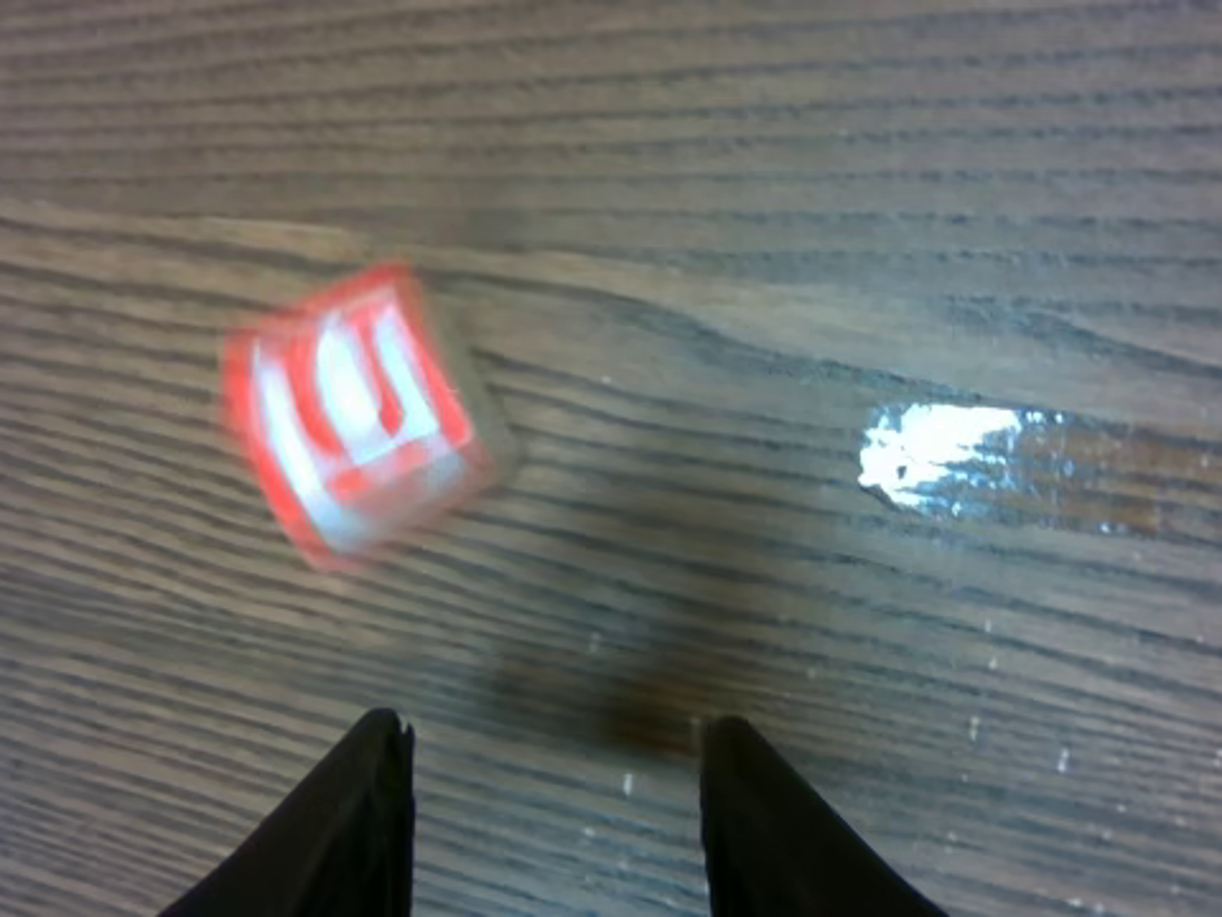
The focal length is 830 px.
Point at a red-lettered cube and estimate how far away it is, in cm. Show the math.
Position in the image: (362, 416)
Edges: (305, 301), (417, 524)
Size in the image = √((417 − 305)² + (524 − 301)²) = 250 px
Real size ≈ 4.7 cm
Depth = focal length × real size / size in the image = 830 × 4.7 / 250 = 15.6 cm
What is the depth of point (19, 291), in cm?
16.5
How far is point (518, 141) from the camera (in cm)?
15.0
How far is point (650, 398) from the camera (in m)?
0.140
